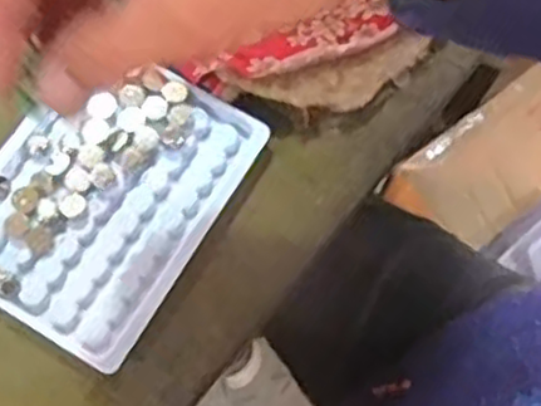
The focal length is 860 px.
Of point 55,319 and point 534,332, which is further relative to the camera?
point 534,332

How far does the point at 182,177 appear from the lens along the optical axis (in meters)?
0.387

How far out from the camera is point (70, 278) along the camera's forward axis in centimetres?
36.5

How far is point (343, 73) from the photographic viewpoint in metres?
0.394

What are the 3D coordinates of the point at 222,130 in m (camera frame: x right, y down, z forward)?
(-0.022, -0.033, 0.394)

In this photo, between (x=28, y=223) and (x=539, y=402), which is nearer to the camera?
(x=28, y=223)

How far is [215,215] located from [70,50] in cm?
13.7

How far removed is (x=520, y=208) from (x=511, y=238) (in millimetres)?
51

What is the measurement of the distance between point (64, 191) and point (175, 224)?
50mm

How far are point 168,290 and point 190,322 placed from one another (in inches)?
0.64

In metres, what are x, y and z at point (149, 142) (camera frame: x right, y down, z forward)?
(-0.054, -0.027, 0.384)

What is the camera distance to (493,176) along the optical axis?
105.8 cm

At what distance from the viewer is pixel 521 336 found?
1.633ft

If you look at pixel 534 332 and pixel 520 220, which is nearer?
pixel 534 332

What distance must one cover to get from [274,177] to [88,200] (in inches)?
3.28

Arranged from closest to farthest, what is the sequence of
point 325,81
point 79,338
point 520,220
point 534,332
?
point 79,338 → point 325,81 → point 534,332 → point 520,220

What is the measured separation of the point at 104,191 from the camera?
37.6cm

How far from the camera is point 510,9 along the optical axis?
27.9cm

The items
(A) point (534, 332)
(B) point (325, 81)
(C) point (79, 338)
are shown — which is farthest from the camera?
(A) point (534, 332)

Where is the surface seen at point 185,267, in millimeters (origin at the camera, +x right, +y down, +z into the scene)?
(-37, 28, 371)

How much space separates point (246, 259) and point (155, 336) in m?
0.053

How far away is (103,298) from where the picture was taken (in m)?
0.363

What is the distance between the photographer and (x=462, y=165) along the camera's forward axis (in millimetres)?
1046
